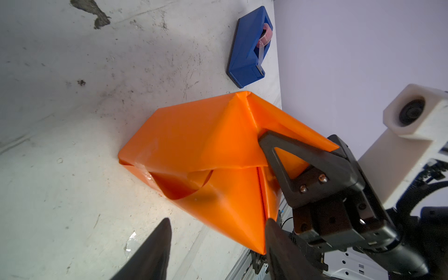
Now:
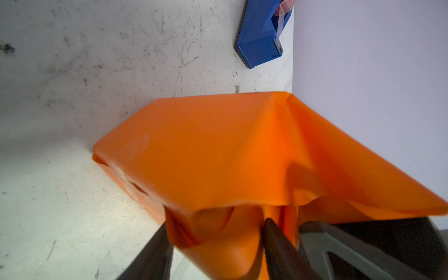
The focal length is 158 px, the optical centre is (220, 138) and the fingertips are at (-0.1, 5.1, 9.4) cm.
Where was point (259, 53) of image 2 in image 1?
[247, 76]
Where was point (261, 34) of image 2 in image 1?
[247, 62]
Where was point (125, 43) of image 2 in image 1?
[147, 75]
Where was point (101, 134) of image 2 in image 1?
[131, 138]
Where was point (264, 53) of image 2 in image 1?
[250, 76]
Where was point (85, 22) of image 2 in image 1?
[124, 63]
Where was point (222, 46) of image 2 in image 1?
[216, 72]
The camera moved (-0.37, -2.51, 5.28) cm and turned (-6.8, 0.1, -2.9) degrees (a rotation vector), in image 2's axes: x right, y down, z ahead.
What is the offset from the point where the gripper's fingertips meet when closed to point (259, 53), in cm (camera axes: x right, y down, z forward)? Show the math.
In image 1: (247, 76)
Lens distortion: small
With the camera's turn undone = (247, 76) rotated by (6.8, -0.1, 2.9) degrees = (252, 55)
Shift in x = 252 - 259 = -7 px, too small to triangulate
Depth: about 26.9 cm
Right of the camera: about 6.8 cm
Down from the camera: about -13.5 cm
Offset = (right, down, depth) - fingertips = (6.8, -13.5, 26.9) - (-0.1, 5.1, 9.4) = (6.9, -18.6, 17.5) cm
Between the fingers? no
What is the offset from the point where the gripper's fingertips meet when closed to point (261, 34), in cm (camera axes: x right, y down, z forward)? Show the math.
In image 1: (247, 62)
Lens distortion: small
With the camera's turn undone = (247, 62) rotated by (6.8, -0.1, 2.9) degrees = (253, 39)
Shift in x = 253 - 261 = -8 px, too small to triangulate
Depth: about 24.7 cm
Right of the camera: about 6.6 cm
Down from the camera: about -15.1 cm
Offset = (right, down, depth) - fingertips = (6.6, -15.1, 24.7) - (-0.1, 5.1, 9.4) = (6.7, -20.2, 15.3) cm
Between the fingers? no
